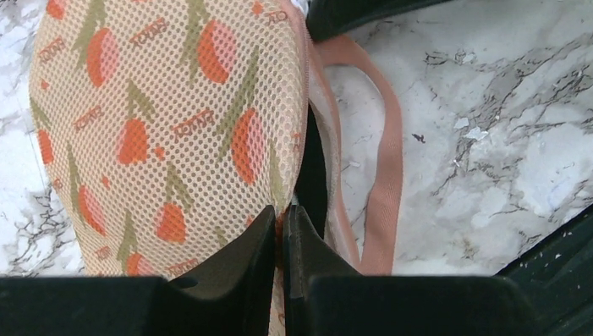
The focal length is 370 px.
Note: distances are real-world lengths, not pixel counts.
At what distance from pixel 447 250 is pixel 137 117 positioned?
18.6 cm

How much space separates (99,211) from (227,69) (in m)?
0.091

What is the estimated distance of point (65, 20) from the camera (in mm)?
176

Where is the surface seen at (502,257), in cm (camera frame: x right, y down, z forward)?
(12.3, 5.4, 21.6)

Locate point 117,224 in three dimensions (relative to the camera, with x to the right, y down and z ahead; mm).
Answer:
(-84, 27, 171)

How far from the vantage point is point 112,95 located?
16.7 cm

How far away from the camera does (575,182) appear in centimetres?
20.9

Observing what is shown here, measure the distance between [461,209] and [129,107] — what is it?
0.620 feet

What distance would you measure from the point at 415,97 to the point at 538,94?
0.070m

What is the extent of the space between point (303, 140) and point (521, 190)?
14.9 centimetres

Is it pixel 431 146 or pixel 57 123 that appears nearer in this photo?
pixel 57 123

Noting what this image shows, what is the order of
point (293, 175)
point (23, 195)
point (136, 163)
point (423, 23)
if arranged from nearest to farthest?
point (293, 175) → point (136, 163) → point (423, 23) → point (23, 195)

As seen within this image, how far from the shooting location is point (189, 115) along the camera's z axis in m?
0.156

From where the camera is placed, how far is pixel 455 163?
0.216 m

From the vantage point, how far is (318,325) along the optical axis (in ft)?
0.103

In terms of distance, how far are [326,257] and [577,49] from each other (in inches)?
8.33

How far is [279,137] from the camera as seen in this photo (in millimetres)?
144

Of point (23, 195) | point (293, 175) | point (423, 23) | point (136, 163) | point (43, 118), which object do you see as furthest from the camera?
point (23, 195)

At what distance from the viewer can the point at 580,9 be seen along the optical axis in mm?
204

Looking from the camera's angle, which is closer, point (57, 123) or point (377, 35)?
point (57, 123)

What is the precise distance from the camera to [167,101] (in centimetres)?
15.9

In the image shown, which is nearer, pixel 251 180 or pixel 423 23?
pixel 251 180

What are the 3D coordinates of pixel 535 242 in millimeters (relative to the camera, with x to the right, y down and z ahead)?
(141, 44, 213)
